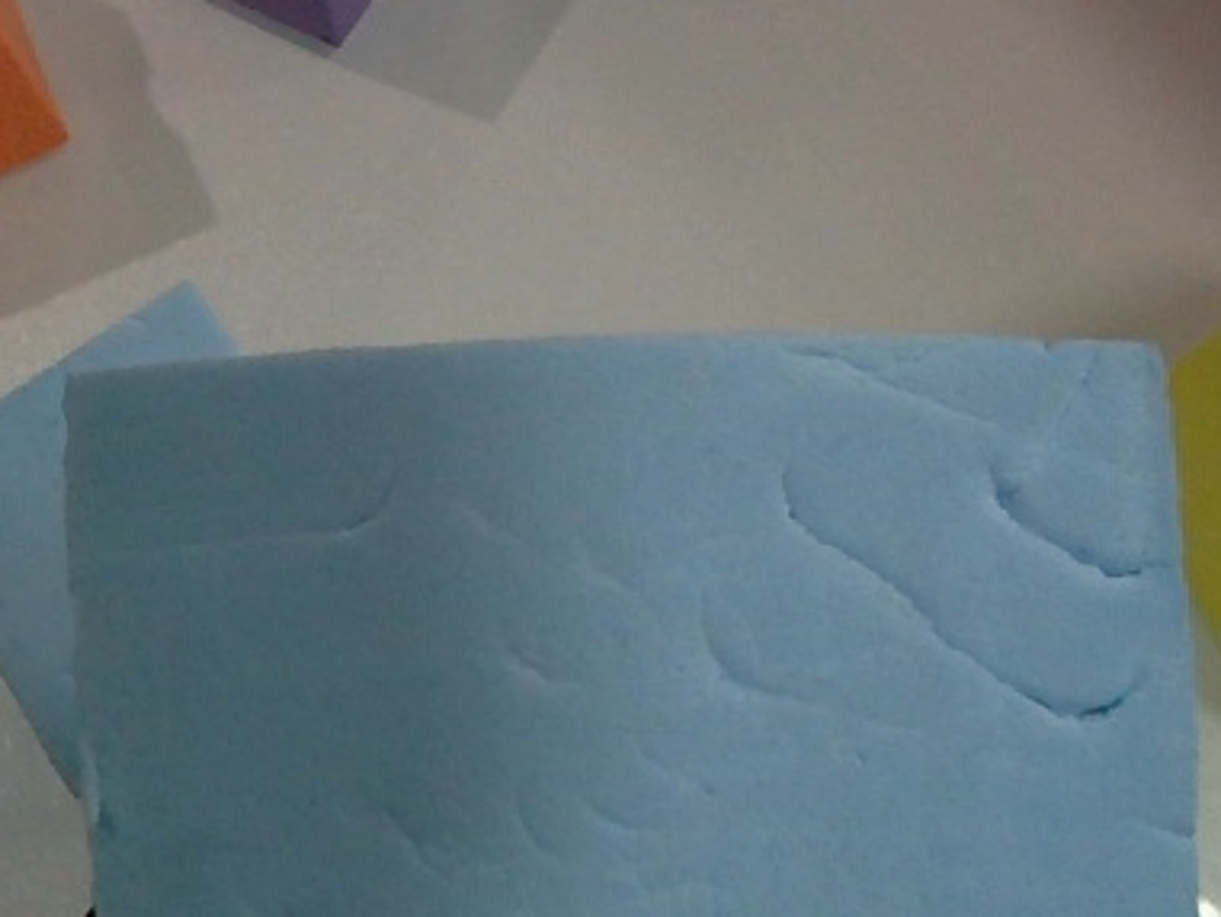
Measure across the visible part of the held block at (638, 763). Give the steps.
Physical size ≈ 5.6 cm
Edge pixels: (91, 763), (1193, 763)
Apparent size = 1193 − 91 = 1102 px
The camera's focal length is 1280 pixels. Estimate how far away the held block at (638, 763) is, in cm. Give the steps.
Depth = focal length × physical size / apparent size = 1280 × 5.6 / 1102 = 6.5 cm
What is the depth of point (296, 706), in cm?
6.4
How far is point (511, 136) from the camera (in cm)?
27.7
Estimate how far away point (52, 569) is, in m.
0.187
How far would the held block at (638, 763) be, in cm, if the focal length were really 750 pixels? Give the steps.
Depth = focal length × physical size / apparent size = 750 × 5.6 / 1102 = 3.8 cm
